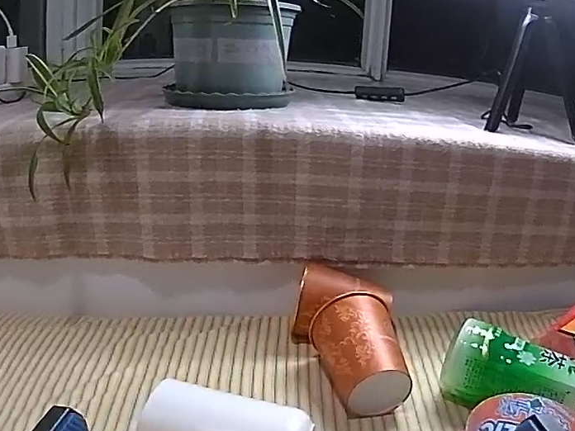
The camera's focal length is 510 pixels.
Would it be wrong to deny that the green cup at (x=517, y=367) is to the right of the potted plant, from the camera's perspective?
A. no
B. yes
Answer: B
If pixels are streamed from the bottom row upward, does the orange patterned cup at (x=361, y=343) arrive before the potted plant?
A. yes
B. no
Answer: A
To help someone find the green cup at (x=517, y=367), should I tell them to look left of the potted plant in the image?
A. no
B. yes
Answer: A
